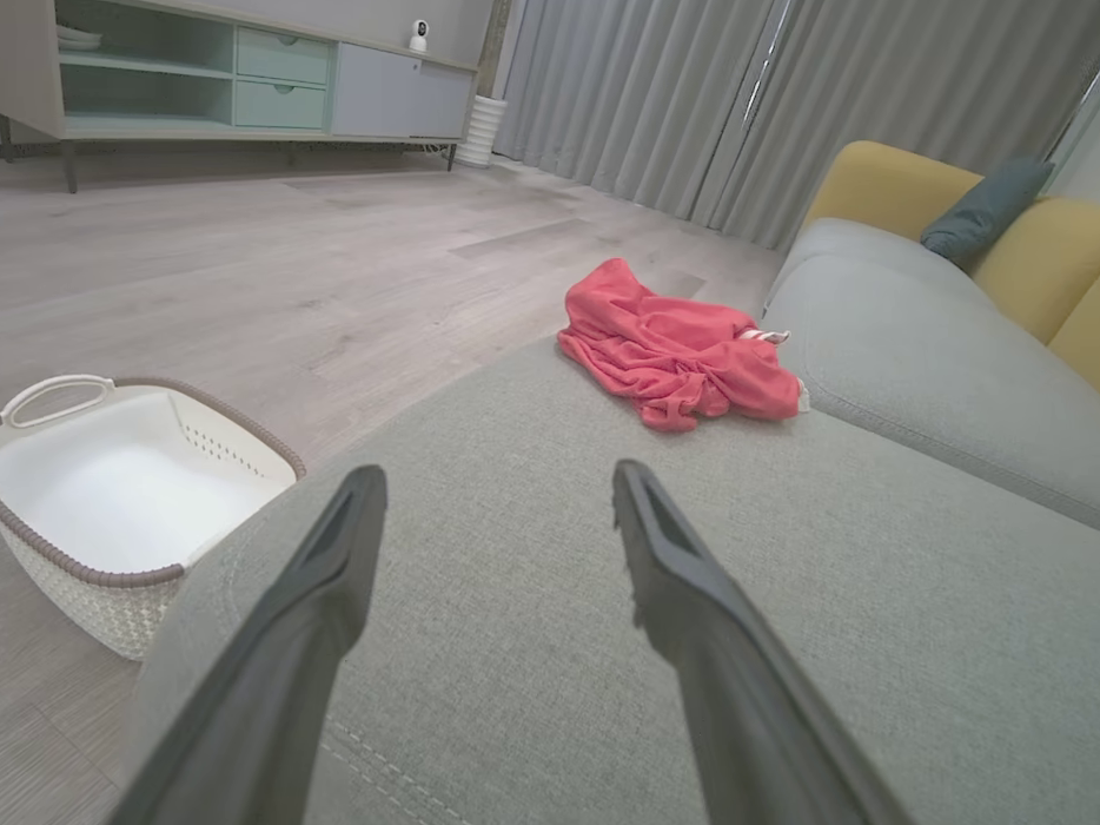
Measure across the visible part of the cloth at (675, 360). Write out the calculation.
Actual size ≈ 20.0 cm
Edges: (569, 314), (795, 413)
Size in the image = √((795 − 569)² + (413 − 314)²) = 247 px
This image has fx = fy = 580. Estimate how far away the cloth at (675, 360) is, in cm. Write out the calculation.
Depth = focal length × actual size / size in the image = 580 × 20.0 / 247 = 47.0 cm
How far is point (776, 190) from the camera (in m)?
3.42
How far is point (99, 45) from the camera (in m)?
1.55
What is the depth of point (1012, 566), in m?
0.34
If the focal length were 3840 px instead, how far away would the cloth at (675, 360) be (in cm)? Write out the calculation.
Depth = focal length × actual size / size in the image = 3840 × 20.0 / 247 = 310.9 cm
